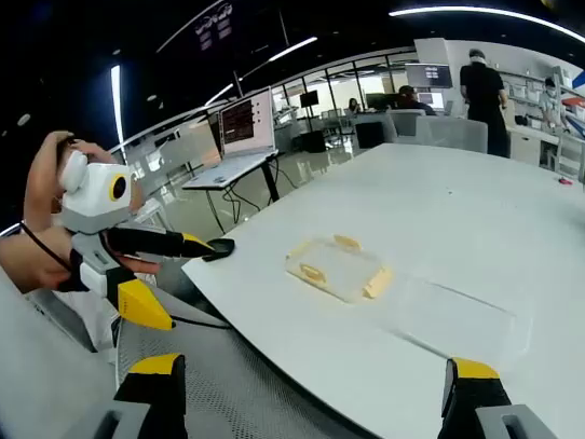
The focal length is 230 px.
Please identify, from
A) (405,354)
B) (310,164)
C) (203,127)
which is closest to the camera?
(405,354)

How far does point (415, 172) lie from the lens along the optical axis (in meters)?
0.702

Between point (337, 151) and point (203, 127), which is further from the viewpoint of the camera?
point (203, 127)

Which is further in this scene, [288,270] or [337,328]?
[288,270]

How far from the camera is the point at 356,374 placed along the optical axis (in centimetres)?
21.2

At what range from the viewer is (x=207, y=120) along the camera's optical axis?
17.229ft

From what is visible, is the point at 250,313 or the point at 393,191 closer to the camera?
the point at 250,313

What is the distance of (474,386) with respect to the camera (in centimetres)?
4.9

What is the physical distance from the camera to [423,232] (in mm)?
407

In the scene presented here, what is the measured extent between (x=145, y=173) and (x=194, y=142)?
1.455 meters

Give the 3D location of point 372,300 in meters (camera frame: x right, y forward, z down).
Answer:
(0.118, 0.305, 0.118)

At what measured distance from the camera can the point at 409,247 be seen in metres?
0.382

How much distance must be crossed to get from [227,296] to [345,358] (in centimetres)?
25.9

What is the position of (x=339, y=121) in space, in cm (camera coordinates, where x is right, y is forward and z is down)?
(106.0, 499.1, -236.7)

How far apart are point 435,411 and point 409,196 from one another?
520mm

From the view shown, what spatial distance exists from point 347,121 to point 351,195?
4.982 metres

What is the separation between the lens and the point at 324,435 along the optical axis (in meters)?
0.157

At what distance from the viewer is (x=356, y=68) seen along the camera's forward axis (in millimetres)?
4679

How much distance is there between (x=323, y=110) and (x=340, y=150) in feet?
4.888

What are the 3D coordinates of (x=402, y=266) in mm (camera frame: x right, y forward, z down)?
(184, 346, 77)

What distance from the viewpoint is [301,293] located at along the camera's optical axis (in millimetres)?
360

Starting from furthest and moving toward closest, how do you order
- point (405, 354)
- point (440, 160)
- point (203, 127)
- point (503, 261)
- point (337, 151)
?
point (203, 127) > point (337, 151) > point (440, 160) > point (503, 261) > point (405, 354)

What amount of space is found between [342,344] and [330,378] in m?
0.050
